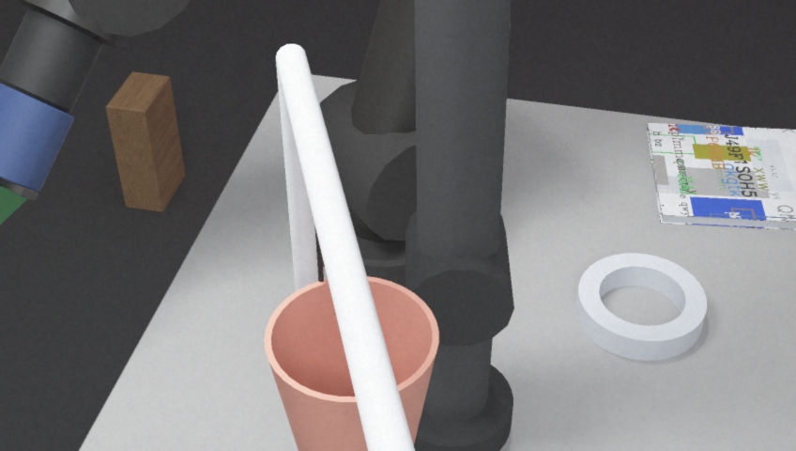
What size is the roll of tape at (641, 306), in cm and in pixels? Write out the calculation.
Real span ≈ 10.9 cm
Edge pixels: (578, 291), (702, 322)
Apparent span = sqrt((702 - 578)^2 + (322 - 291)^2) = 128 px
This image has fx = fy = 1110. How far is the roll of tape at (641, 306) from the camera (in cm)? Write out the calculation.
Distance = focal length * real span / apparent span = 1110 * 10.9 / 128 = 94.5 cm
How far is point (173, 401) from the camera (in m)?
0.918
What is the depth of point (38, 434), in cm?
205.6
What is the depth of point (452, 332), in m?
0.776
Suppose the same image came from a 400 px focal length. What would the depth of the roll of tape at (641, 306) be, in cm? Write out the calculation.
Distance = focal length * real span / apparent span = 400 * 10.9 / 128 = 34.1 cm
